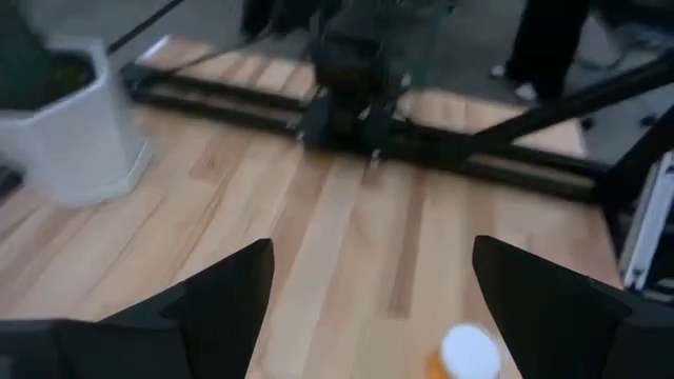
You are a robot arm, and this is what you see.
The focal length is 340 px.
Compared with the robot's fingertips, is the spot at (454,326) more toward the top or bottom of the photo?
bottom
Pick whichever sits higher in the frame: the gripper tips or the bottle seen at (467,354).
the gripper tips
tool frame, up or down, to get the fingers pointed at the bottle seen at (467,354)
down
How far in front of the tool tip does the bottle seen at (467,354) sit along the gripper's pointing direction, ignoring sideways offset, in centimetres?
10.8 cm
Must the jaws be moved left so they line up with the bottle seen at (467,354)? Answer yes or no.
no
